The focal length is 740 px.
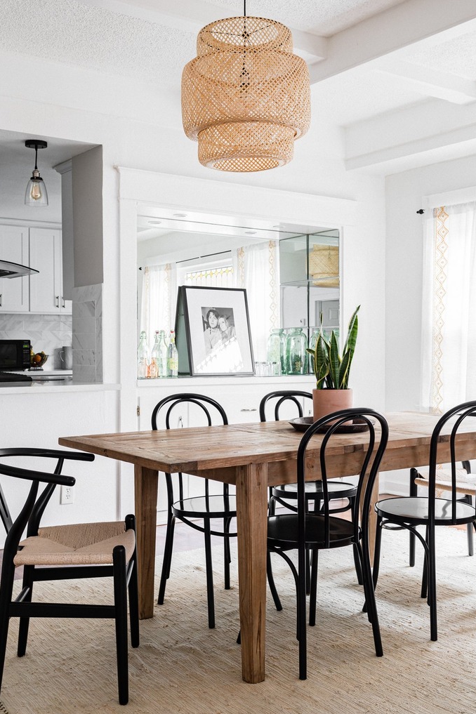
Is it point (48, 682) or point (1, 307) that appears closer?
point (48, 682)

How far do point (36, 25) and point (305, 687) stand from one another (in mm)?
3141

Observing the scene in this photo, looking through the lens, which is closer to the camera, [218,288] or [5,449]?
[5,449]

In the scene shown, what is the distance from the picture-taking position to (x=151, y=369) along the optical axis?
4980 millimetres

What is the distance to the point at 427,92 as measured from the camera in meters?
4.20

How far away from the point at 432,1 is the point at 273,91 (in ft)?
3.85

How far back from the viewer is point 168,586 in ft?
11.0

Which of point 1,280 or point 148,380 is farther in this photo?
point 1,280

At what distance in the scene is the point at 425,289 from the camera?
17.0 ft

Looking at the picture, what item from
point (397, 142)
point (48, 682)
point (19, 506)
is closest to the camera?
point (48, 682)

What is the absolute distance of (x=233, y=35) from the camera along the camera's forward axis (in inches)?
107

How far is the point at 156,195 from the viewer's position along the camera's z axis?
4.46m

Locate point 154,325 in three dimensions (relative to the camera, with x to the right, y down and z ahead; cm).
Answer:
(-84, -32, 740)

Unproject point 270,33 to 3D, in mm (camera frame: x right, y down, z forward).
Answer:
(122, -1212, 2745)

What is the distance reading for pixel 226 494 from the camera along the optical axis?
302 cm

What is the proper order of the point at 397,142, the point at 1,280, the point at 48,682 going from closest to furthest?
the point at 48,682, the point at 397,142, the point at 1,280

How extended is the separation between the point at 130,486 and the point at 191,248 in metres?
2.93

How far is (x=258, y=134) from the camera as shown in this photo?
8.86 feet

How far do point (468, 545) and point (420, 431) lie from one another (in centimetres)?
104

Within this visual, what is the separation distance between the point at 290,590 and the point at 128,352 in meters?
1.76

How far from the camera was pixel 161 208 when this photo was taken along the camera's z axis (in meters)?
4.52

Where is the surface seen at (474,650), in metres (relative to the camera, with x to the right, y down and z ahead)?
(0.84, 1.03, 2.63)

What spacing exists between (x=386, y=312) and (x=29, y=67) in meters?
3.01
